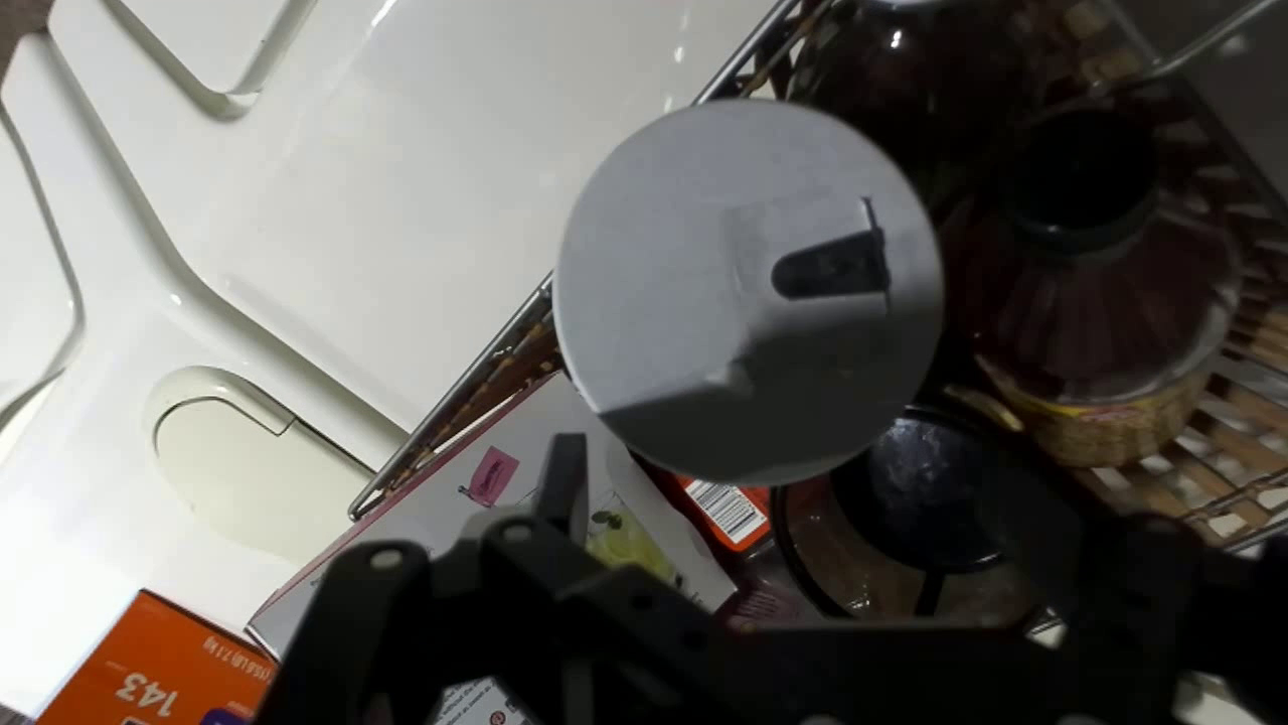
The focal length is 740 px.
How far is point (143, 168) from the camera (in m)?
0.388
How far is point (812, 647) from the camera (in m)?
0.091
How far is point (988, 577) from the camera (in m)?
0.253
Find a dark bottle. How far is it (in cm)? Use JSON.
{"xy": [914, 66], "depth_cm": 17.4}
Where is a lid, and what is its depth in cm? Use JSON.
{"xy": [749, 280], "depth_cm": 15.8}
